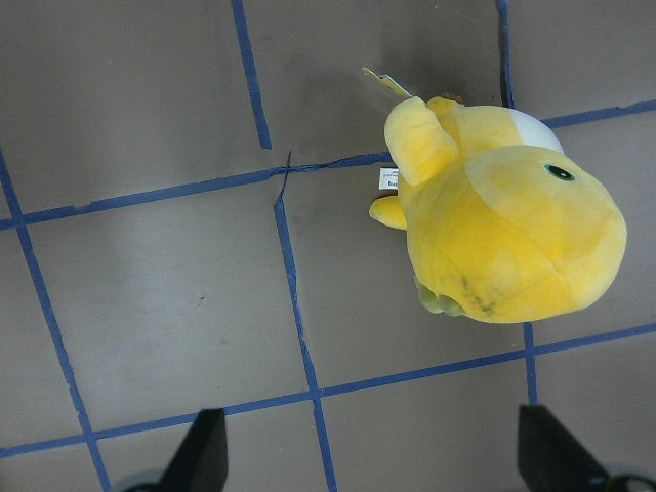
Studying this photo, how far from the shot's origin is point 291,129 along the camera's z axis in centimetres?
44.4

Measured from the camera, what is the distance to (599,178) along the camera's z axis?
18.57 inches

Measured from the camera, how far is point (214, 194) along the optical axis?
0.452 metres

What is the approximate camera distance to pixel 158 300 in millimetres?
471

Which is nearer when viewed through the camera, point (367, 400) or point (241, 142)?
point (241, 142)

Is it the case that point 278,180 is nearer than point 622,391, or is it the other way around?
point 278,180

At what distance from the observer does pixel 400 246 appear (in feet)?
1.559

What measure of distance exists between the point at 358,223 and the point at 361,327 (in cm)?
10.8

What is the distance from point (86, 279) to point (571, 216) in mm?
423

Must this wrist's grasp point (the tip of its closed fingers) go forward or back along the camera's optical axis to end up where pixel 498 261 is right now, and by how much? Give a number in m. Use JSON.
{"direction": "forward", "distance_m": 0.100}

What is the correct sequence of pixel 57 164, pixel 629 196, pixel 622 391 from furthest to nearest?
pixel 622 391, pixel 629 196, pixel 57 164

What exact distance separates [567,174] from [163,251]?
35.5cm

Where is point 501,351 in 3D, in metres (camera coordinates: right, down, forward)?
(0.184, 0.110, 0.507)

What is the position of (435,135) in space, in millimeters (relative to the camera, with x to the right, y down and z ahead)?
(72, -76, 324)

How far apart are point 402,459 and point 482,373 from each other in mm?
131

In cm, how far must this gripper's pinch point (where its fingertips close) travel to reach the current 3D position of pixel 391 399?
37.0

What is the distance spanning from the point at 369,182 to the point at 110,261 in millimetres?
262

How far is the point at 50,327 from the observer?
0.470 metres

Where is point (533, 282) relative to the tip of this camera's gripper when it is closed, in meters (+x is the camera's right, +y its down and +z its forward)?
(0.099, -0.039, 0.098)

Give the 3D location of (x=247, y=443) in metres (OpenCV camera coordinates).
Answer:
(-0.088, 0.211, 0.512)

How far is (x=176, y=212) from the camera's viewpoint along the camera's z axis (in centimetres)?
45.4

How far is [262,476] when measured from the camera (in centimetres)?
52.1

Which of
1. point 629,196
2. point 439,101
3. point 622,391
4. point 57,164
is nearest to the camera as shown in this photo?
point 439,101

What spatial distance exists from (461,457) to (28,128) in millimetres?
553

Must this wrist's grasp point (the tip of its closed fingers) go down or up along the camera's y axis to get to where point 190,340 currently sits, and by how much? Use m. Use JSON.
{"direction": "down", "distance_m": 0.037}

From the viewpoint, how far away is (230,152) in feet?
1.460

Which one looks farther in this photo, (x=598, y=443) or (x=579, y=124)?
(x=598, y=443)
